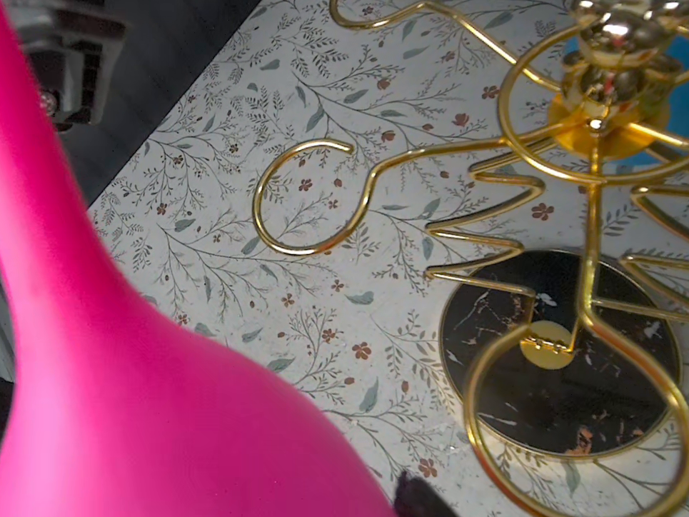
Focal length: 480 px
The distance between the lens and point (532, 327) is 438 millimeters.
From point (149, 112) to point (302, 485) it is 787 millimeters.
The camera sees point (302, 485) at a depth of 58 millimeters.
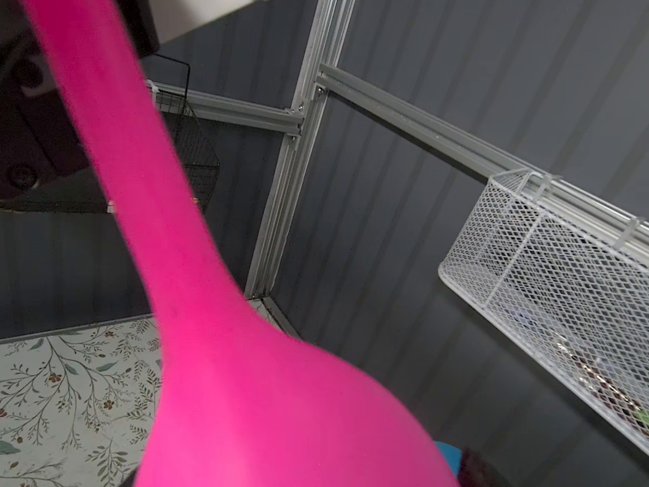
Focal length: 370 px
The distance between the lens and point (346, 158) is 680 millimeters.
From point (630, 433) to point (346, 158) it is 528 millimeters.
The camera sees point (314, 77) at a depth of 696 millimeters.
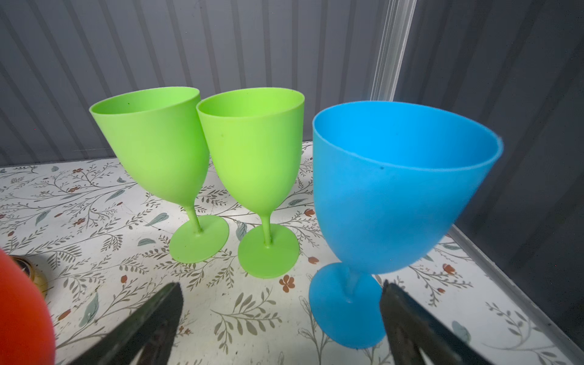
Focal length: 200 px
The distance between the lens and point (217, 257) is 243 millimeters.
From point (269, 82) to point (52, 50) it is 413 millimeters.
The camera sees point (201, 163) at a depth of 196 millimeters.
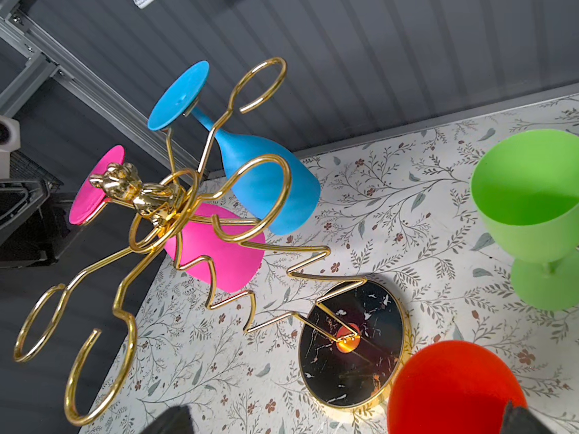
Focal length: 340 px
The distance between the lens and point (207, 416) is 538 millimeters.
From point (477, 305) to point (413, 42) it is 358 millimeters.
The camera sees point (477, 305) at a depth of 357 millimeters.
